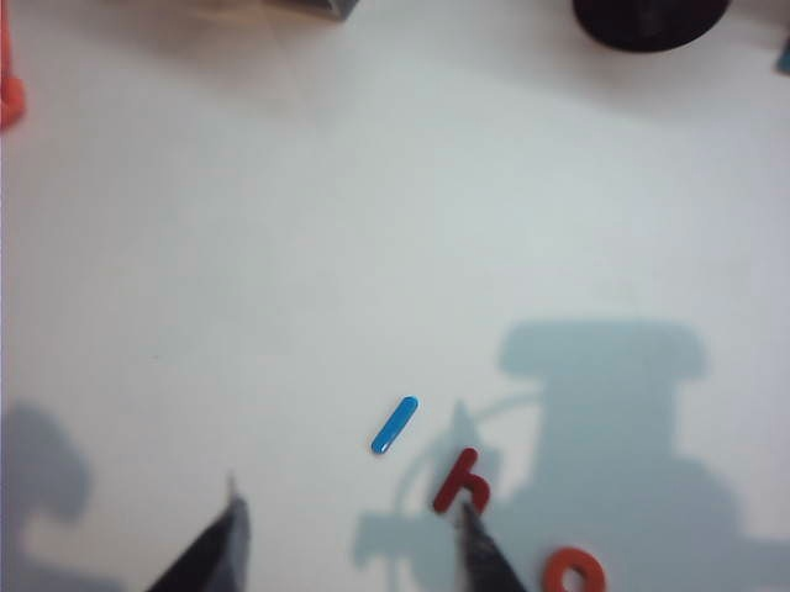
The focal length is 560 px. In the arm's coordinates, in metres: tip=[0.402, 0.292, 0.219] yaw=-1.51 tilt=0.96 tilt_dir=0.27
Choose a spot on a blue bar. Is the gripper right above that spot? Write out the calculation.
Blue bar: pixel (399, 418)
Spot straight below the gripper: (493, 517)
Gap right in the image ~ -0.043 m
Gap up in the image ~ 0.044 m
Image right, in the arm's axes = (cos(yaw), sin(yaw)) = (cos(-1.51), sin(-1.51)) = (0.061, -0.998)
Image up, in the arm's axes = (-sin(yaw), cos(yaw)) = (0.998, 0.061)
Move = gap right * image right + gap up * image up = -0.043 * (0.061, -0.998) + 0.044 * (0.998, 0.061) = (0.041, 0.046) m
Target = tip + move = (0.402, 0.292) + (0.041, 0.046) = (0.443, 0.338) m
Distance to move = sqrt(0.041**2 + 0.046**2) = 0.062 m
Lined up (within 0.02 m)? 0.062 >= 0.02, so no
